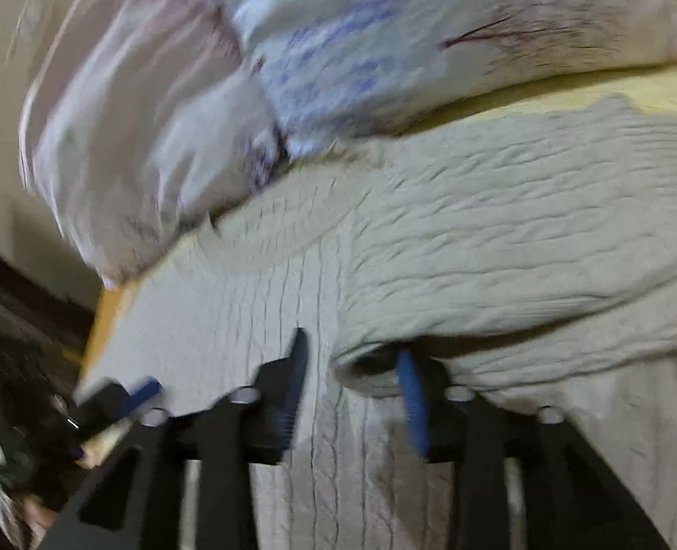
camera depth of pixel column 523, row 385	9.5cm
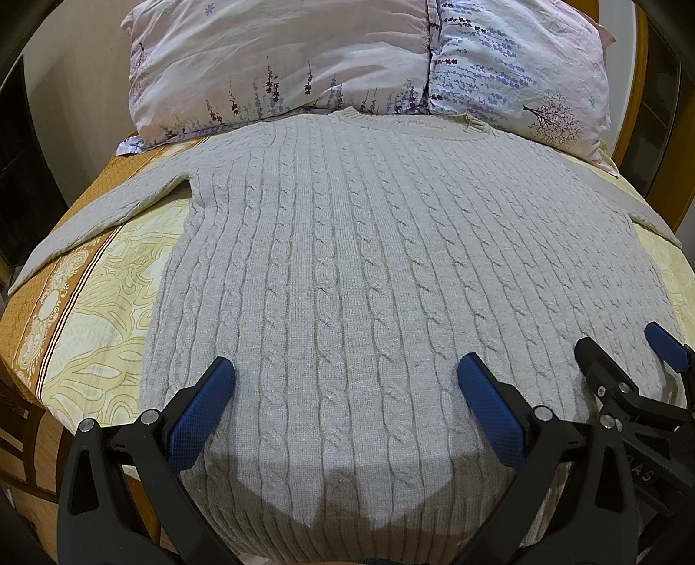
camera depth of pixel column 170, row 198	21.6cm
